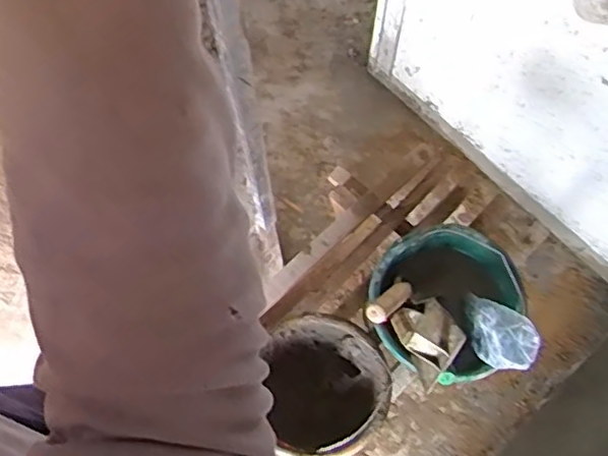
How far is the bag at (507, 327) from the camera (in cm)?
108.1
